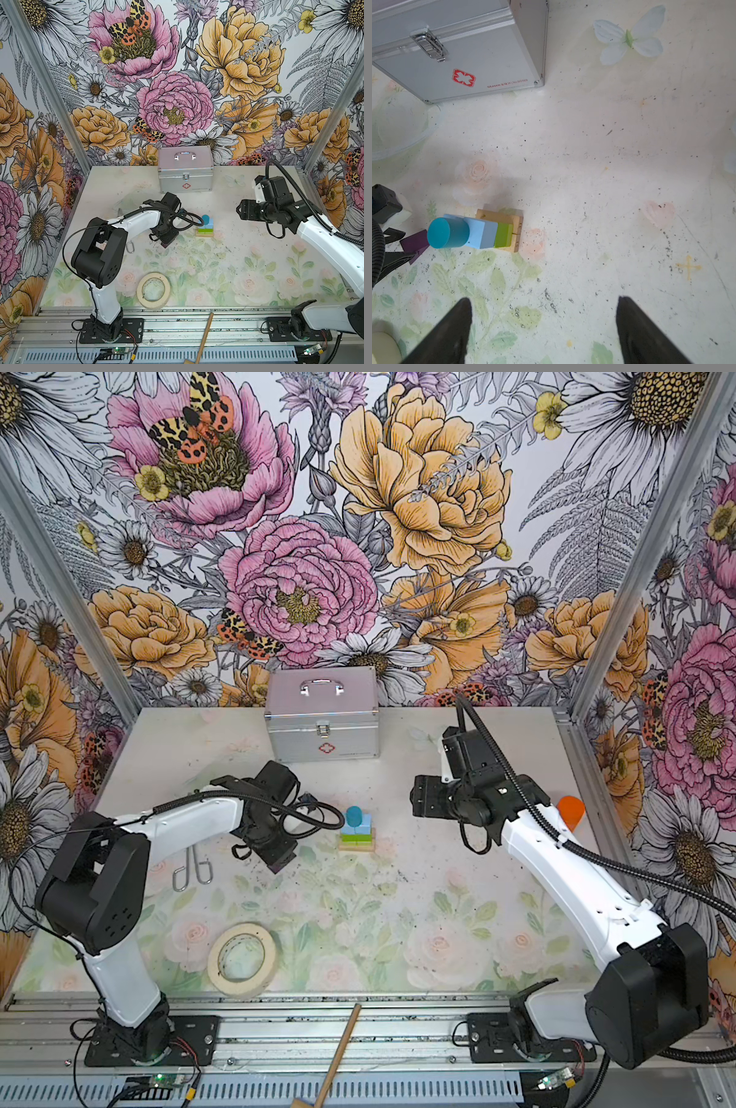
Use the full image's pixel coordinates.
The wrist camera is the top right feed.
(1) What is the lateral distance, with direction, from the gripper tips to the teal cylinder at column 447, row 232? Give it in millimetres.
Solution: Relative to the jaws, the side-to-side position of the teal cylinder at column 447, row 232 is 95 millimetres to the left.
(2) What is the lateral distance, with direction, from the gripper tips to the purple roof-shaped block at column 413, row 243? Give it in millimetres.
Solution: Relative to the jaws, the side-to-side position of the purple roof-shaped block at column 413, row 243 is 218 millimetres to the left.
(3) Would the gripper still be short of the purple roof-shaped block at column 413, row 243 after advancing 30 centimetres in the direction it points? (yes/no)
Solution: no
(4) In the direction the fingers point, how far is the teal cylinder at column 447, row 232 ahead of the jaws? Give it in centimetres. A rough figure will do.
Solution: Counting only the direction the gripper points, the teal cylinder at column 447, row 232 is ahead of the jaw tips by 11 centimetres.
